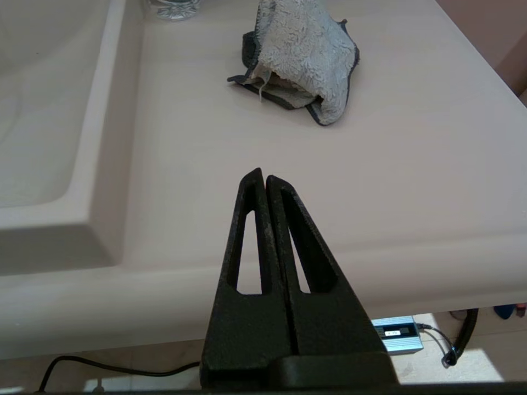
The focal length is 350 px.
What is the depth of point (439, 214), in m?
0.27
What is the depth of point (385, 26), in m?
0.41
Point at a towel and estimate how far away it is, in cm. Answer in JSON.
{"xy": [301, 55], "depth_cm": 28.5}
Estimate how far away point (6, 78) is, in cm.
41.1
